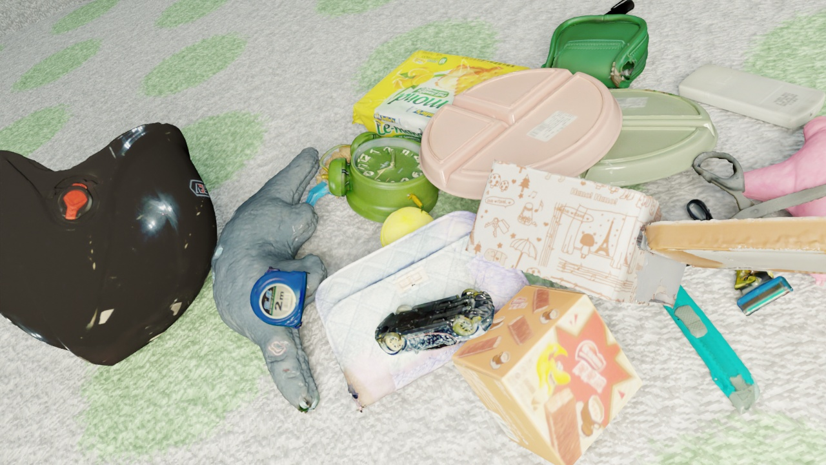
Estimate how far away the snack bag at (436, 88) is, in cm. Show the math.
Edges: (353, 121), (527, 67)
Real size across the line of sight ~ 25.6 cm
Size in the image = sqrt((527 - 353)**2 + (121 - 67)**2) = 182 px
Focal length ~ 590 px
Distance from the camera = focal length * real size / size in the image = 590 * 25.6 / 182 = 83.0 cm
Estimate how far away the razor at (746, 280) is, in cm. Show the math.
Edges: (686, 204), (779, 298)
Real size across the line of sight ~ 12.1 cm
Size in the image = sqrt((779 - 686)**2 + (298 - 204)**2) = 132 px
Distance from the camera = focal length * real size / size in the image = 590 * 12.1 / 132 = 54.1 cm
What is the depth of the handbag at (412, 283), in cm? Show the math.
Edges: (341, 368), (522, 272)
Real size across the line of sight ~ 19.9 cm
Size in the image = sqrt((522 - 341)**2 + (368 - 272)**2) = 205 px
Distance from the camera = focal length * real size / size in the image = 590 * 19.9 / 205 = 57.3 cm
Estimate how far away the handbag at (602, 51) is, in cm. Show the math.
Edges: (548, 51), (647, 51)
Real size across the line of sight ~ 13.3 cm
Size in the image = 647 - 548 = 99 px
Distance from the camera = focal length * real size / size in the image = 590 * 13.3 / 99 = 79.3 cm
